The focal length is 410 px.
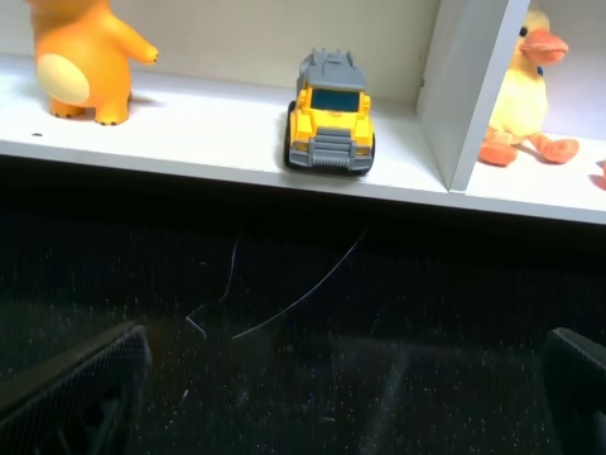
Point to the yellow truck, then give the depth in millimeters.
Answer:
[331,111], 270 millimeters

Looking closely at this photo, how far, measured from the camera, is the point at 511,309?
0.329m

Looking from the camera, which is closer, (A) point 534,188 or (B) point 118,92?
(A) point 534,188

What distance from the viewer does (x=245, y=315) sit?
0.302 m

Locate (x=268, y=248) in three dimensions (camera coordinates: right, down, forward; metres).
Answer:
(-0.031, 0.019, 0.370)

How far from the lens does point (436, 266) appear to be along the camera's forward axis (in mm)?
367

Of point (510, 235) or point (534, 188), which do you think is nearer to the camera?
point (534, 188)

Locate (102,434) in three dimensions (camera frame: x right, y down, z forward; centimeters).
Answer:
(-4.2, 4.3, 8.7)

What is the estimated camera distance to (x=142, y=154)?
11.78 inches

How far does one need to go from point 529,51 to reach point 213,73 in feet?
1.019

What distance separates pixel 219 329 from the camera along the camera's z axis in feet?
0.948

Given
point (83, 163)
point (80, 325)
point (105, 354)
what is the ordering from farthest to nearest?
point (83, 163) → point (80, 325) → point (105, 354)

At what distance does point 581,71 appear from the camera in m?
0.370

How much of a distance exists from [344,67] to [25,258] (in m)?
0.288

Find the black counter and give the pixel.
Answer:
(304, 317)

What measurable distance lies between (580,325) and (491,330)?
7.8 cm

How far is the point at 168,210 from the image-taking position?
405 millimetres

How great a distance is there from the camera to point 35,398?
68 mm

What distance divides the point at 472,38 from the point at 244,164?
183 mm
